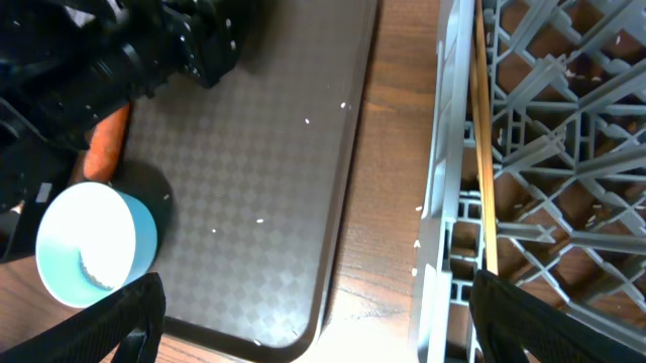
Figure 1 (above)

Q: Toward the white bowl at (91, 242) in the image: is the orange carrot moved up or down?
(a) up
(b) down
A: (b)
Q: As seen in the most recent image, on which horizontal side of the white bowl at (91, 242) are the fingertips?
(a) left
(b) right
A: (b)
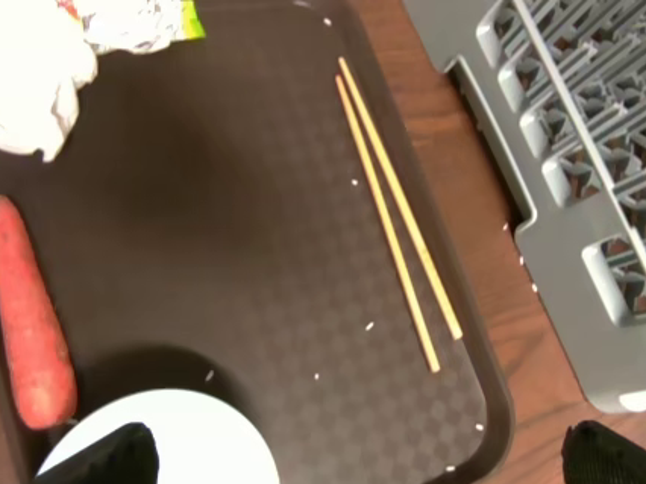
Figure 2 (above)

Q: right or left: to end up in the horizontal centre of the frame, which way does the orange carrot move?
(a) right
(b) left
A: (a)
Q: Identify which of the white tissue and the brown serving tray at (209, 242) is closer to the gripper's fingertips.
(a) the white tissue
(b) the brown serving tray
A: (b)
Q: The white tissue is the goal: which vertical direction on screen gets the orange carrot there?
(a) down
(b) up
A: (b)
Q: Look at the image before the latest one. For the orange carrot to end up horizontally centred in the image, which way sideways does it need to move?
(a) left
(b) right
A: (b)
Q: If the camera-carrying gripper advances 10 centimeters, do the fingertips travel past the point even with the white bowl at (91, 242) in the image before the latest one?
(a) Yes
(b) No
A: (b)
